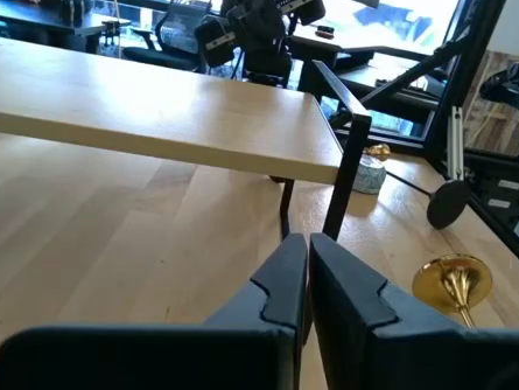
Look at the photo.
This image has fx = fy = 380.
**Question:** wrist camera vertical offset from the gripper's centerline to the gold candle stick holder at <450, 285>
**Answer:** down by 5 inches

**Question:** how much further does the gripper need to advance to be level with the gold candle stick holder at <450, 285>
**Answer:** 7 inches

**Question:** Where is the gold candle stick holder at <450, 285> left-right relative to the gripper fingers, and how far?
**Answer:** right by 6 inches

